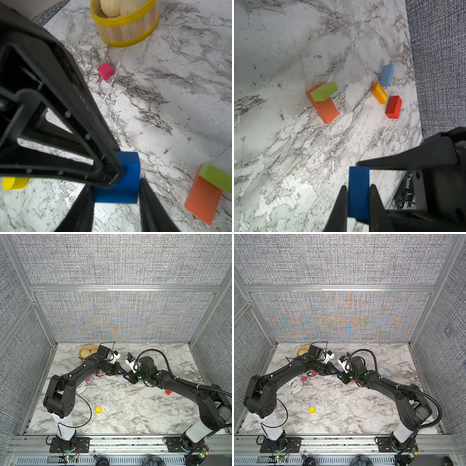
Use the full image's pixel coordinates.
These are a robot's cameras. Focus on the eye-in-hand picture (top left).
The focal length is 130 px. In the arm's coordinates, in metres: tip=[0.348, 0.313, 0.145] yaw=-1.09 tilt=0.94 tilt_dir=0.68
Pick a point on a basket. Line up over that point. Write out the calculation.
Basket: at (126, 30)
Spot straight below the gripper: (116, 185)
Error right in the image ≈ 0.002 m
Error up in the image ≈ 0.279 m
Image right, in the arm's axes = (cos(yaw), sin(yaw)) = (cos(-1.09), sin(-1.09)) = (0.462, -0.887)
Image up, in the arm's axes = (-sin(yaw), cos(yaw)) = (0.887, 0.462)
Move = error right * image right + error up * image up = 0.002 * (0.462, -0.887) + 0.279 * (0.887, 0.462) = (0.248, 0.127) m
New position = tip + move = (0.348, 0.313) + (0.248, 0.127) = (0.596, 0.440) m
Distance to move = sqrt(0.248^2 + 0.127^2) = 0.279 m
Already lined up (within 0.02 m)? 0.279 >= 0.02, so no
